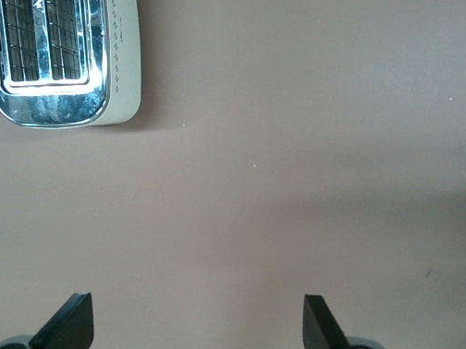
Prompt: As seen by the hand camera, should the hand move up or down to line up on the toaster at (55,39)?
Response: Up in the wrist-cam view.

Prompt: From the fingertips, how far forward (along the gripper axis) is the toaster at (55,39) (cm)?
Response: Still 30.8 cm.

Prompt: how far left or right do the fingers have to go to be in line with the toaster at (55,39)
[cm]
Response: That's 19.9 cm to the left.

